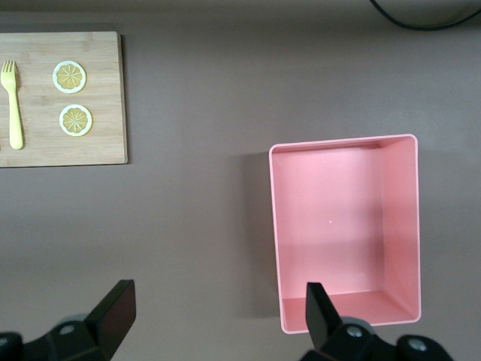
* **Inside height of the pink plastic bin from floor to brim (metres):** 0.096 m
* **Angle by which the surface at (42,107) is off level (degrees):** 0 degrees
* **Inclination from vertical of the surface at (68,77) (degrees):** 89 degrees
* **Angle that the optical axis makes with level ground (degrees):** 85 degrees
